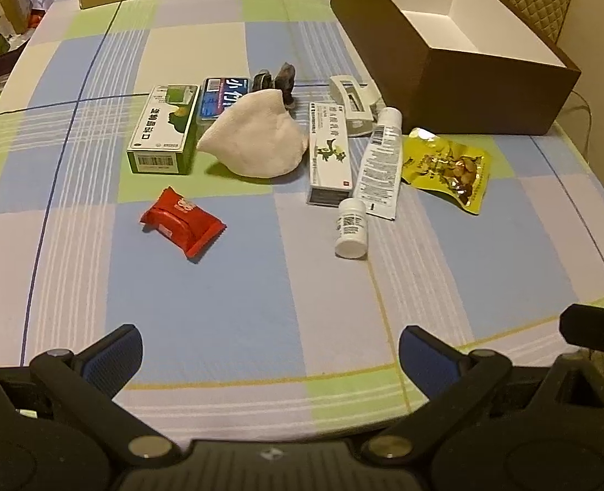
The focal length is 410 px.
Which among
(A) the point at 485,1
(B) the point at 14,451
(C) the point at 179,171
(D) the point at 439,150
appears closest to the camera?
(B) the point at 14,451

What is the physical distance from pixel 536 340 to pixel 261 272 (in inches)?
10.32

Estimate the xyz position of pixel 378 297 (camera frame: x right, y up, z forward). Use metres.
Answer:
(0.065, -0.044, 0.339)

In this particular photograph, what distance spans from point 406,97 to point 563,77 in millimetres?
222

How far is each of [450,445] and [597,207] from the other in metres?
0.537

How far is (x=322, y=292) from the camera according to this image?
335 mm

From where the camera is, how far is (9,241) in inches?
12.37

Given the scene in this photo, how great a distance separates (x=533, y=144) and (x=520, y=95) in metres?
0.089

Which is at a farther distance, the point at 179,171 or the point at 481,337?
the point at 179,171

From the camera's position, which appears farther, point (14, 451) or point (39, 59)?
point (39, 59)

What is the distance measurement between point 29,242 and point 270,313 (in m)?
0.230

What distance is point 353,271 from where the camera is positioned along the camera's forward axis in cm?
34.9

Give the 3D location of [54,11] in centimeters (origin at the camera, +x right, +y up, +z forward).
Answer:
(-43.1, 41.3, 54.0)

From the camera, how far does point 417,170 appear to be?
1.373 feet

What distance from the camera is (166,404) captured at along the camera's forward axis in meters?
0.269

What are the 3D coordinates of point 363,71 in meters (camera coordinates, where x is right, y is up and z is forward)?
(0.086, 0.235, 0.519)

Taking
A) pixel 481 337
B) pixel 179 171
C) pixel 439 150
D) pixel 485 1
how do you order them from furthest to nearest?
pixel 485 1
pixel 439 150
pixel 179 171
pixel 481 337

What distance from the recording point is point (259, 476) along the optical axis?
5.5 cm

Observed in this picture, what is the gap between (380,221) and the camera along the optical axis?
1.254 ft

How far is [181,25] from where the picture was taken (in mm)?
538

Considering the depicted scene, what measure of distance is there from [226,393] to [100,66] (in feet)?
1.467

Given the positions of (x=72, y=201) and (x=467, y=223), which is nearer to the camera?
(x=72, y=201)

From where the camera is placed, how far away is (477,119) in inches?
17.87
